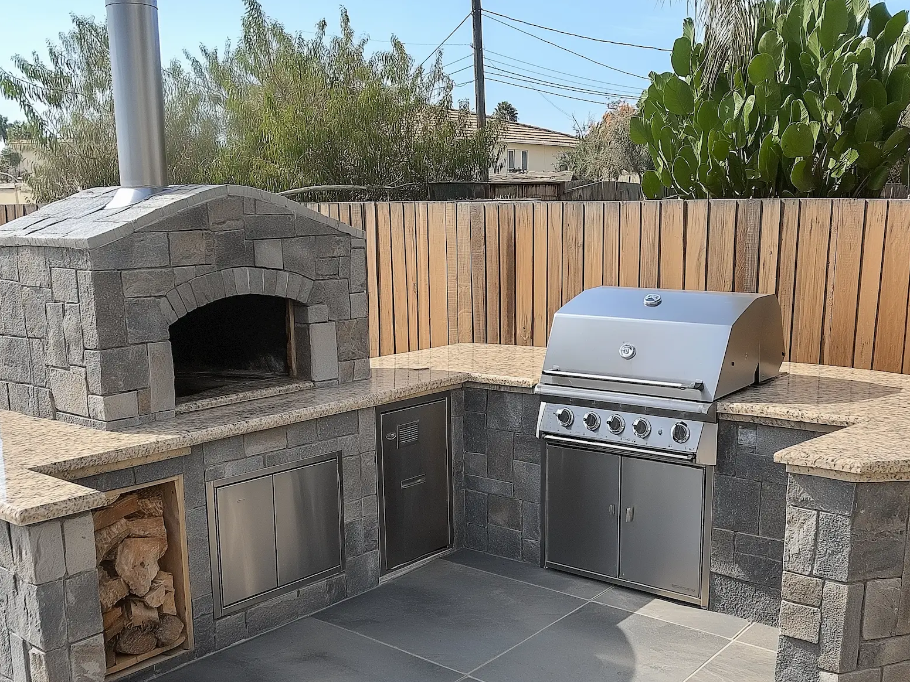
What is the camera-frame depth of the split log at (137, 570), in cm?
357.4
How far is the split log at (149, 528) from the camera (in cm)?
362.7
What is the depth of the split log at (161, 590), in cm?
365.6
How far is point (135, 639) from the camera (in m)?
3.604
